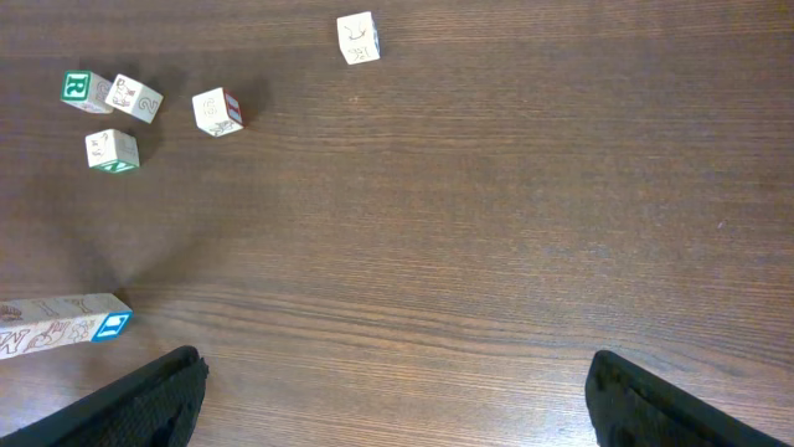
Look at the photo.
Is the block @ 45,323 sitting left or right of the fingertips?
left
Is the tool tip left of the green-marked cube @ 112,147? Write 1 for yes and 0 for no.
0
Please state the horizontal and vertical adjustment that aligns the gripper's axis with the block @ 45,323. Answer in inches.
10.4 inches left, then 4.9 inches down
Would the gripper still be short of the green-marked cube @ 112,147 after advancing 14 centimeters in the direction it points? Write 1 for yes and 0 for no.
1
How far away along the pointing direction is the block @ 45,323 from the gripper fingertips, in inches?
about 6.6 inches
